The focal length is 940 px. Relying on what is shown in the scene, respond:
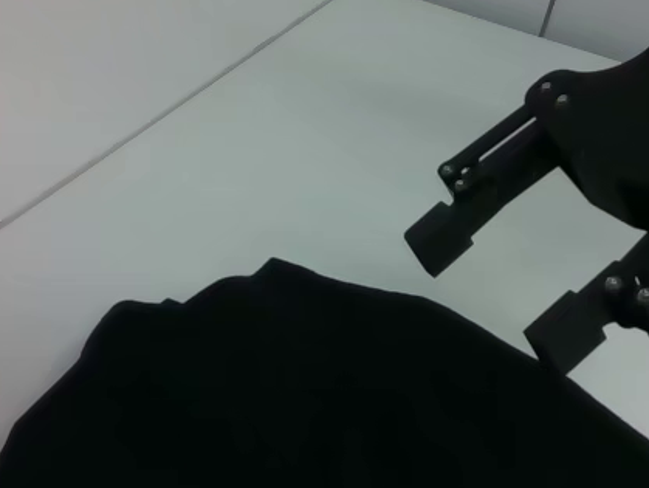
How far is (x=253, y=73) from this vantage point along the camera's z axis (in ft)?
2.06

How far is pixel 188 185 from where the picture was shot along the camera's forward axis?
510 mm

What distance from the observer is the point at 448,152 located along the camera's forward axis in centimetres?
59.1

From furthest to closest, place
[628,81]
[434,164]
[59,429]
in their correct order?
[434,164] > [59,429] > [628,81]

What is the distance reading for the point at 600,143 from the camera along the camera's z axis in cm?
28.9

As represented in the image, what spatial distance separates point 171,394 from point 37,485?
2.50 inches

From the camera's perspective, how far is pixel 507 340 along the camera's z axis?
0.46 meters

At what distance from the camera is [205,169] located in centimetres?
52.4

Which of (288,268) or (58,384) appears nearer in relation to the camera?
(58,384)

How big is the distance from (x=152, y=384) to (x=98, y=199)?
0.14 m

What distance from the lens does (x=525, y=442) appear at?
37.8 centimetres

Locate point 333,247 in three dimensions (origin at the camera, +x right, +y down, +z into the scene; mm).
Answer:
(5, 2, 489)

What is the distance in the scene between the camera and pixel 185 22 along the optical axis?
0.67 meters

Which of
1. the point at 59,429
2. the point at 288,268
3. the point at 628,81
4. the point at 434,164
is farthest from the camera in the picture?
the point at 434,164

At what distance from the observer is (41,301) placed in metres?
0.41

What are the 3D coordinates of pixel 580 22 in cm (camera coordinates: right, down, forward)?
(20.4, -17.7, 77.0)

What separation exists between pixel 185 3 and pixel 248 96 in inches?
5.44

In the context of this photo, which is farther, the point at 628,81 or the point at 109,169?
the point at 109,169

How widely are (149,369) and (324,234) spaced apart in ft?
0.48

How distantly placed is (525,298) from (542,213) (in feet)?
0.28

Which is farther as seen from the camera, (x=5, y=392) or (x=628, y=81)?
(x=5, y=392)

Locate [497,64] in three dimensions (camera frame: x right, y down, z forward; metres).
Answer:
(0.129, -0.134, 0.711)

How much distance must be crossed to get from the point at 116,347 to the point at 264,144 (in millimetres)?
203
